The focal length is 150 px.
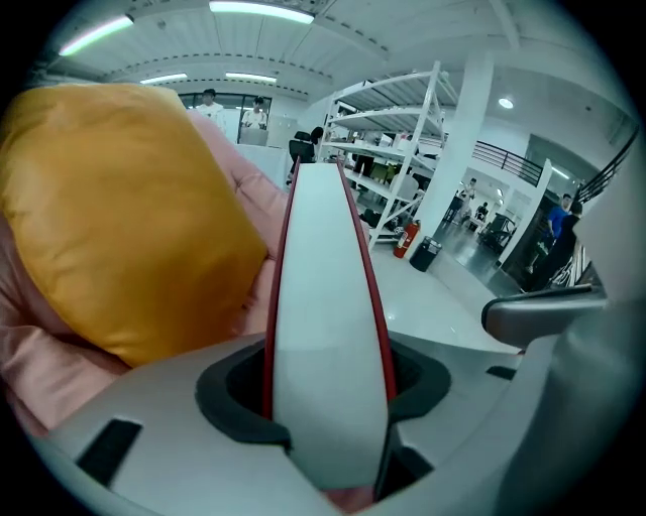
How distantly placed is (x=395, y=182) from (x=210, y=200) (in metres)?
1.625

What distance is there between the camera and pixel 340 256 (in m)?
0.101

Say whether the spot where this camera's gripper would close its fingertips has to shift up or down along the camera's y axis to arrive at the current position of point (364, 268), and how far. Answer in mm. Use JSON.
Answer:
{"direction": "up", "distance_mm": 46}

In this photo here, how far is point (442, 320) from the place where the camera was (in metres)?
1.002

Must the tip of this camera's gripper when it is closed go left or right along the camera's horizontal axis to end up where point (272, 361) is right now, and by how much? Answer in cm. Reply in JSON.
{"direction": "left", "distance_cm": 3.4}

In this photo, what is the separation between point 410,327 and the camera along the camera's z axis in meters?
0.915

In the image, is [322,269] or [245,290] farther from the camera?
[245,290]

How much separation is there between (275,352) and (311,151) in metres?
3.826

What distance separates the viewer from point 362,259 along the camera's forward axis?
0.100 meters

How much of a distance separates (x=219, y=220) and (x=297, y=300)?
8.66 inches

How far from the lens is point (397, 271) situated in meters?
1.402

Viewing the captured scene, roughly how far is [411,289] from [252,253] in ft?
4.453

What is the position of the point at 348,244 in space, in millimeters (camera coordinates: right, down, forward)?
(18, -9, 105)

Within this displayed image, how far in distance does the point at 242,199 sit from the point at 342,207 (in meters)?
0.358

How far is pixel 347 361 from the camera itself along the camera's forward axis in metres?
0.067

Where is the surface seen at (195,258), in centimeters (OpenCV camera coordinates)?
(-16.4, 0.2, 16.3)

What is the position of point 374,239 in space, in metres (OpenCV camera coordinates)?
(0.553, -0.188, 1.562)

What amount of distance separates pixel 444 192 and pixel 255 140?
2411 millimetres

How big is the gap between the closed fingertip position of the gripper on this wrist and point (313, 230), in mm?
75

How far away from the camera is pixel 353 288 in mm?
90

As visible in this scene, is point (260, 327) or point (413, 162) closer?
point (260, 327)

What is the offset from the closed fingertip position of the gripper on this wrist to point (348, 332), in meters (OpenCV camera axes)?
(0.006, -0.013, -0.035)

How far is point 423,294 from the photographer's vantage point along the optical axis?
47.78 inches

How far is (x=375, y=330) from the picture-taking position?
7.5 cm

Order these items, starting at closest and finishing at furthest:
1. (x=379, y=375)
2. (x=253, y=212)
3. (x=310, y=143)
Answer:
1. (x=379, y=375)
2. (x=253, y=212)
3. (x=310, y=143)

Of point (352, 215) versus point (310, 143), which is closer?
point (352, 215)

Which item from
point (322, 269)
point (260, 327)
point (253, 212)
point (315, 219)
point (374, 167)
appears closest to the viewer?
point (322, 269)
